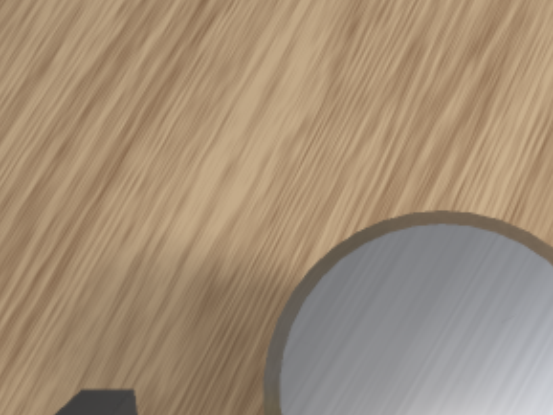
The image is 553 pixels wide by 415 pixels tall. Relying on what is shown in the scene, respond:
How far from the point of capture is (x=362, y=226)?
0.26 meters

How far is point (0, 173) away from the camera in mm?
294

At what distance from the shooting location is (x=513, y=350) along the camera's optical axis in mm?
114

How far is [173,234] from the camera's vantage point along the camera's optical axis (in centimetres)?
27.0

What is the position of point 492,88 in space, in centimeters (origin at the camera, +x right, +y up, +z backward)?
(8.5, 4.7, -26.1)

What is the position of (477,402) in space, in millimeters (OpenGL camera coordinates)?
(35, -34, -113)

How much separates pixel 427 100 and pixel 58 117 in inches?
5.94

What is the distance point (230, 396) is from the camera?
245 mm

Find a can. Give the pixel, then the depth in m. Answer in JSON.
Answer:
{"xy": [446, 396], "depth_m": 0.114}

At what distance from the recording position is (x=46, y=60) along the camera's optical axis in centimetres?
30.8

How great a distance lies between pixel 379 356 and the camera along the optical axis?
0.390 ft

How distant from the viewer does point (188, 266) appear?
26.4 centimetres
